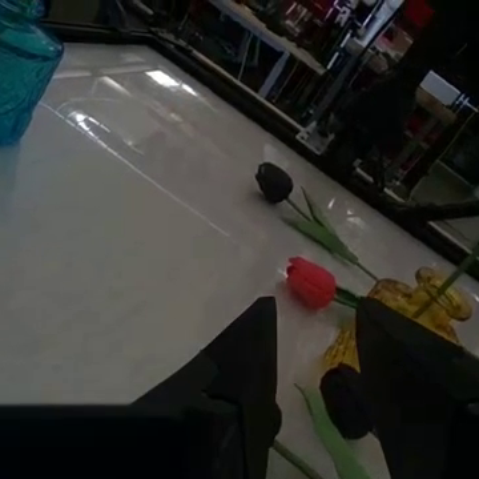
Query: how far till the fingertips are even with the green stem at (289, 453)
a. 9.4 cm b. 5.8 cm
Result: a.
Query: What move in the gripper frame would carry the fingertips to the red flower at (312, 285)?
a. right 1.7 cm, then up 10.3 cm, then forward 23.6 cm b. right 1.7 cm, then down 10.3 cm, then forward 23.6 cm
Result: b.
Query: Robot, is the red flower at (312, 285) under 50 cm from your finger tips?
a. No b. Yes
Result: b.
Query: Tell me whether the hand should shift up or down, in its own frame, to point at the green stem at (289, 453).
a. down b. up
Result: a.
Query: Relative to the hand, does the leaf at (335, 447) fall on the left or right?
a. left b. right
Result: b.
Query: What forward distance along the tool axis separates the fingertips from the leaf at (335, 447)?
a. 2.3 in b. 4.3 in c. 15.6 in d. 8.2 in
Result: b.
